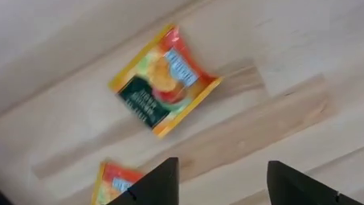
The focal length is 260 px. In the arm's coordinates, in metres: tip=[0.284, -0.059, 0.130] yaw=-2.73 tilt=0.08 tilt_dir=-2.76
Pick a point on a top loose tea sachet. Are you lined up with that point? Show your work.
Top loose tea sachet: at (165, 78)
Going straight down, the gripper lands at: (203, 100)
Offset right in the picture ≈ -0.032 m
Offset up in the picture ≈ 0.018 m
Picture right, in the arm's axes = (cos(yaw), sin(yaw)) = (cos(-2.73), sin(-2.73)) = (-0.916, -0.400)
Picture up, in the arm's axes = (-sin(yaw), cos(yaw)) = (0.400, -0.916)
Move = offset right * picture right + offset up * picture up = -0.032 * (-0.916, -0.400) + 0.018 * (0.400, -0.916) = (0.037, -0.004) m
New position = tip + move = (0.284, -0.059) + (0.037, -0.004) = (0.321, -0.063) m
Length of the move = sqrt(0.037^2 + (-0.004)^2) = 0.037 m
Lined up (within 0.02 m)? 0.037 >= 0.02, so no
